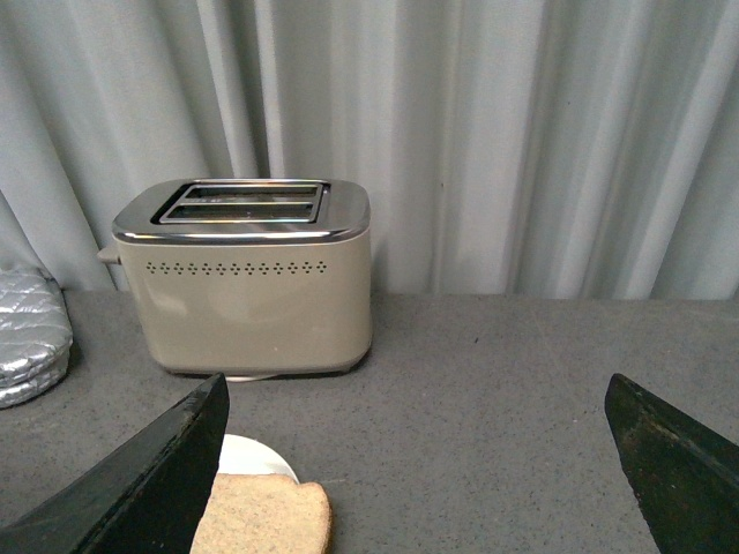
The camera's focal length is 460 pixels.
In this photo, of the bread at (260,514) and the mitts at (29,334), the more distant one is the mitts.
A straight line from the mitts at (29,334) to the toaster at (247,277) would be 28.2 centimetres long.
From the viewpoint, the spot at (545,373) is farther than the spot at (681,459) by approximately 44.2 centimetres.
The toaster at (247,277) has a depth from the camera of 43.5 centimetres.
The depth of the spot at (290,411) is 47.3 centimetres.
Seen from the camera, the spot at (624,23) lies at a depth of 48.8 centimetres.
